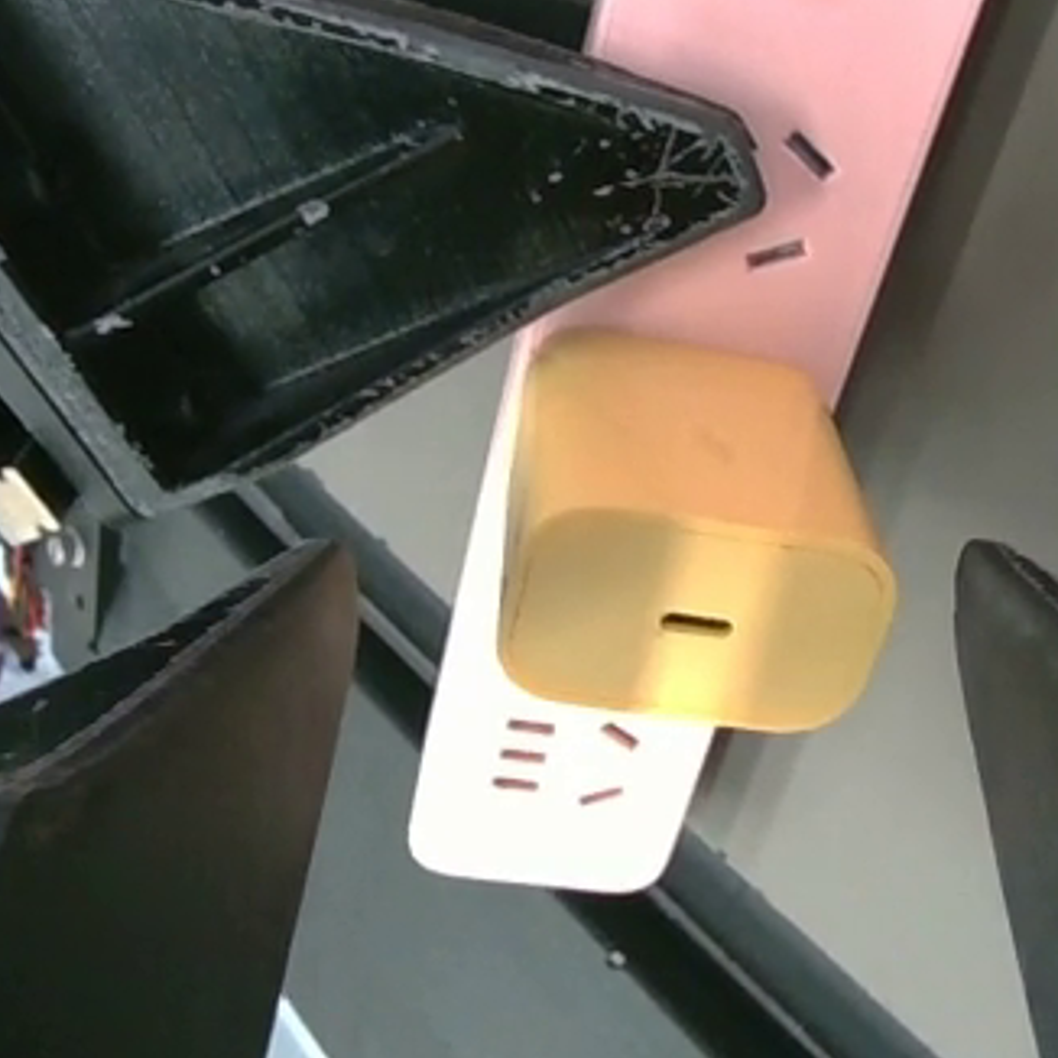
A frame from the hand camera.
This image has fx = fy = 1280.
Query: After a horizontal flip (left swapped with right), which half of the image would the yellow plug be in, left or right?
Result: left
Query: In a per-half count of items, which half's total, right or left, does the yellow plug not add to?
Result: left
